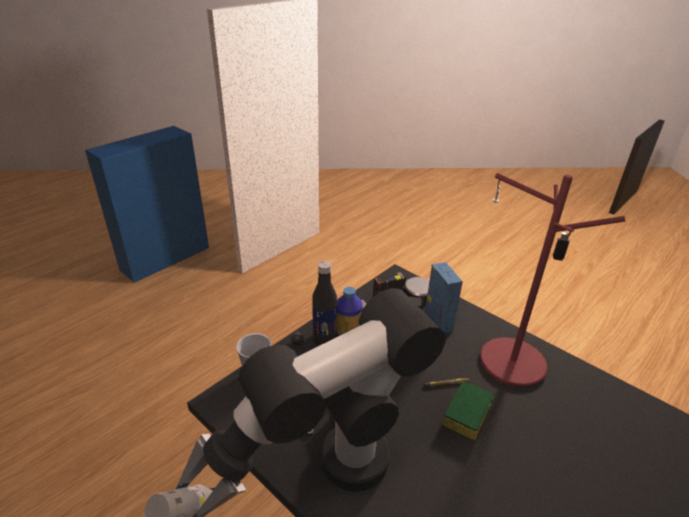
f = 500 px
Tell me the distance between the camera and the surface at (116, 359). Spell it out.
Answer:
Two hundred thirty-five centimetres.
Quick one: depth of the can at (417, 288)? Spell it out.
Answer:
One hundred forty centimetres.
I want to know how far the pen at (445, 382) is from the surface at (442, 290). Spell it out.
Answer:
Twenty-two centimetres.
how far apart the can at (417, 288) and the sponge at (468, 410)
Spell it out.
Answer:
Forty-two centimetres.
